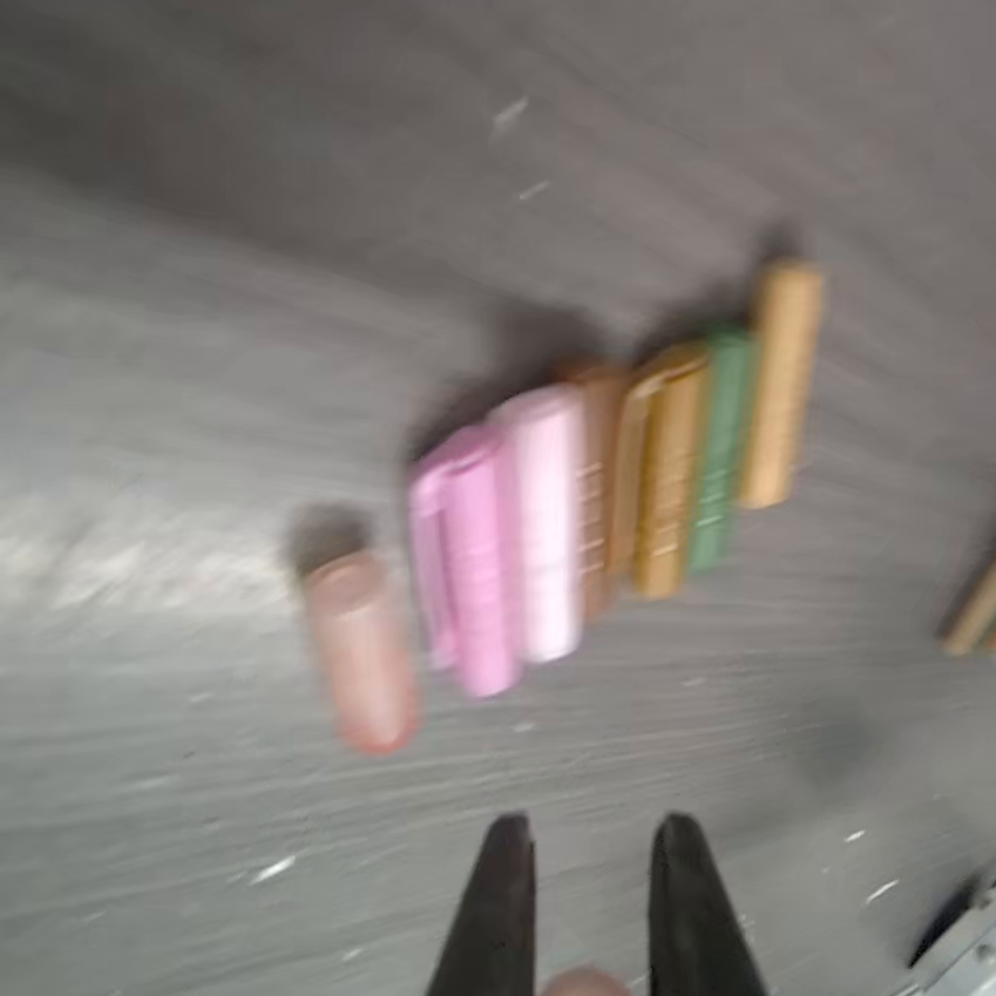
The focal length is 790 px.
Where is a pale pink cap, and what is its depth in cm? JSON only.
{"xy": [350, 590], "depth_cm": 13.9}
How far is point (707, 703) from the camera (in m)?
0.249
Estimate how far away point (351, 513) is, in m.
0.143
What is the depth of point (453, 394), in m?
0.144
